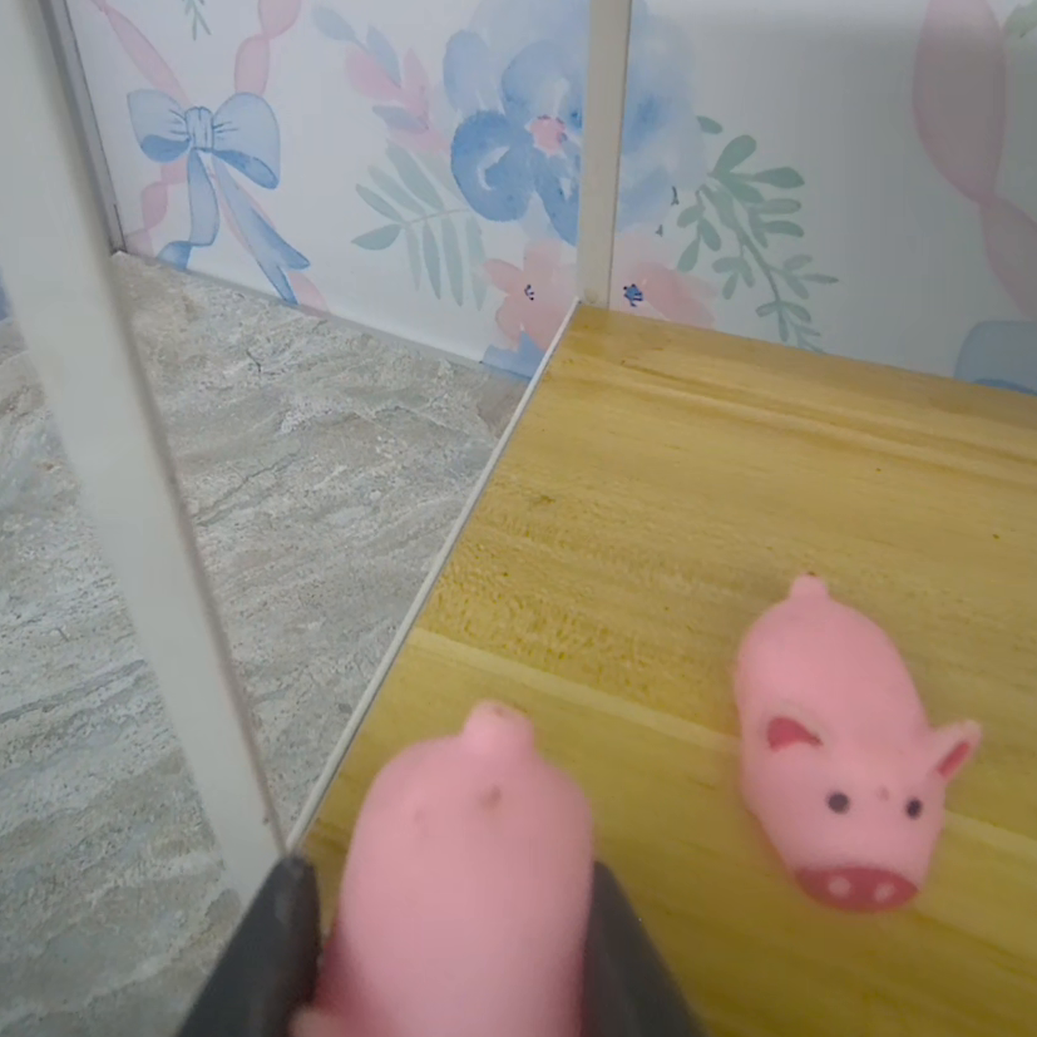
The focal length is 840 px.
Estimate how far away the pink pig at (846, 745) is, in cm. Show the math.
True size ≈ 3.4 cm
Opposite edges: (763, 829), (911, 681)
Size in pixels = √((911 - 763)² + (829 - 681)²) = 209 px
Depth = focal length · true size / size in pixels = 840 · 3.4 / 209 = 13.7 cm
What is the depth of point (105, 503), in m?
0.084
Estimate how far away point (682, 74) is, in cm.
42.8
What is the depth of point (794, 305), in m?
0.457
